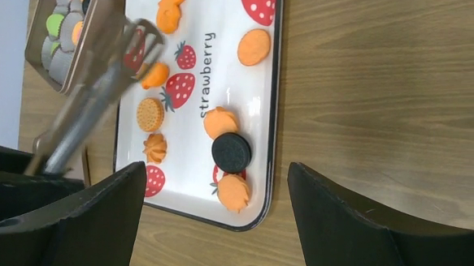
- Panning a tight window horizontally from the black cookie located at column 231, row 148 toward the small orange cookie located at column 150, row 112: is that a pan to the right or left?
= left
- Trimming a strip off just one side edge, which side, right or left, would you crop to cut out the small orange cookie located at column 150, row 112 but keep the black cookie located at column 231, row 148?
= left
